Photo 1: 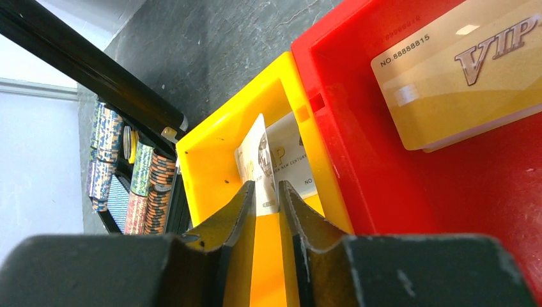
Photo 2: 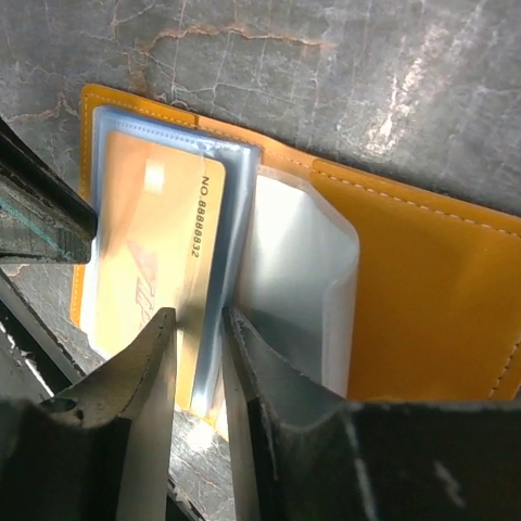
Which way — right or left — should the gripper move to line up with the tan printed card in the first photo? right
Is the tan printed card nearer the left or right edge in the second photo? left
